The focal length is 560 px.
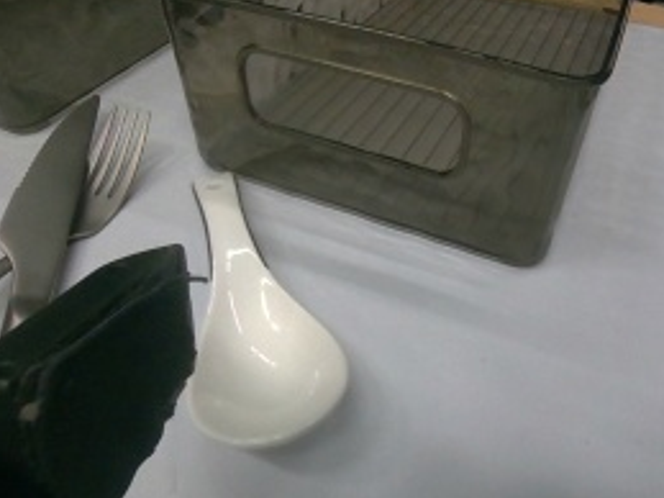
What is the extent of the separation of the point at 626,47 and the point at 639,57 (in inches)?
0.53

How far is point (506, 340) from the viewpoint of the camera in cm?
17.6

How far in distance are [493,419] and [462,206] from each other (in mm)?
72

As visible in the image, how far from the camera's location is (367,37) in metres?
0.17

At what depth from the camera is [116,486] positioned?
0.235 ft

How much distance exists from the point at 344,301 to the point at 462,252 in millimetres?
48

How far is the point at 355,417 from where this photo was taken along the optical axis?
16.2 cm

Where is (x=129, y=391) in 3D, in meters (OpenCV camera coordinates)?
(-0.025, 0.018, 0.073)

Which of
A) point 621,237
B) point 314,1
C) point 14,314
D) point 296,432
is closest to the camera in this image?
point 296,432

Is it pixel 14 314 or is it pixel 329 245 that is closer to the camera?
pixel 14 314

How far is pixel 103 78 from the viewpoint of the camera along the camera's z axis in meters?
0.29

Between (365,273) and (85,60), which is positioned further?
(85,60)

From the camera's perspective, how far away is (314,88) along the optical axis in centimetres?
28.5

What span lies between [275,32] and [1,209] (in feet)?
0.44

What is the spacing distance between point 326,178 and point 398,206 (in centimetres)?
3.0

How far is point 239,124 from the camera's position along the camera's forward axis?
0.22 metres

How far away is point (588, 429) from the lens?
15.2cm

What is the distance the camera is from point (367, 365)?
0.17 m

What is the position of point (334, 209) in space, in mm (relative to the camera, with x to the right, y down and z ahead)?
(2, -16, 223)

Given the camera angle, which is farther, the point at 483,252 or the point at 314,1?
the point at 314,1

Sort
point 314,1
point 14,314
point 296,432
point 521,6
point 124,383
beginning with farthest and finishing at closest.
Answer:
point 521,6 → point 314,1 → point 14,314 → point 296,432 → point 124,383

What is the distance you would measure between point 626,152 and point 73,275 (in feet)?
0.78

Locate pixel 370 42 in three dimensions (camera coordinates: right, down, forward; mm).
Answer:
(12, -62, 166)
